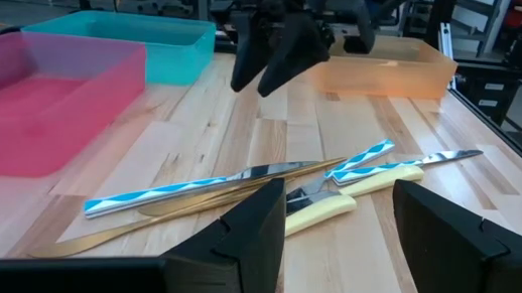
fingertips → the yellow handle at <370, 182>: 23.3cm.
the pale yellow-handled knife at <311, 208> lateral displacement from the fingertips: Left 0.9cm.
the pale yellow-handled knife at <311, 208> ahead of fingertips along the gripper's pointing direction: 14.8cm.
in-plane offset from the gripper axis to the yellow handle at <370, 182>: Right 5.1cm, down 10.4cm.
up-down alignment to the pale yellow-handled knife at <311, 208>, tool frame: Down 10.1cm.
